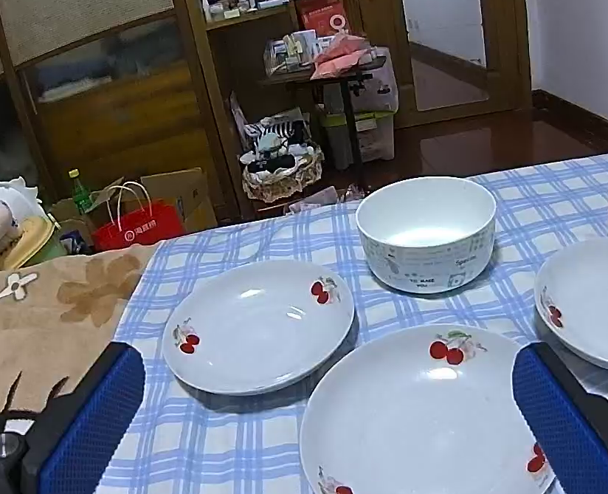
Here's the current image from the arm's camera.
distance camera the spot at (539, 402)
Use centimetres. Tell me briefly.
The range from the camera to the spot at (539, 402) is 9.4 cm.

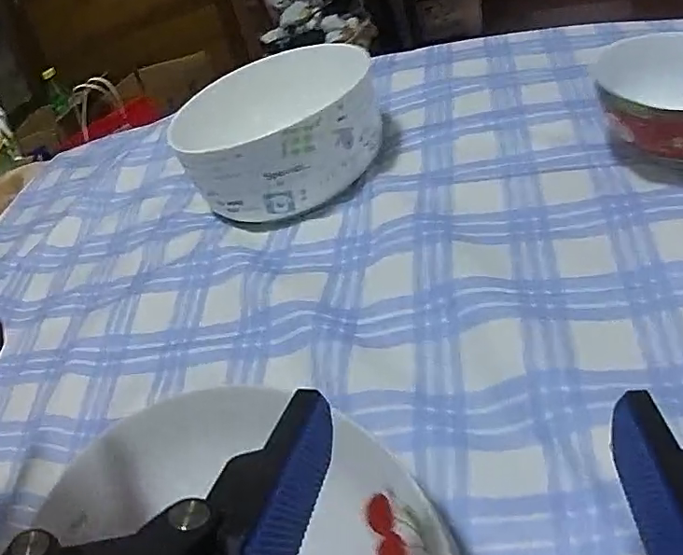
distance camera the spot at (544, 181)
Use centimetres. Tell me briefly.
The range from the camera to the spot at (544, 181) is 31.1 cm.

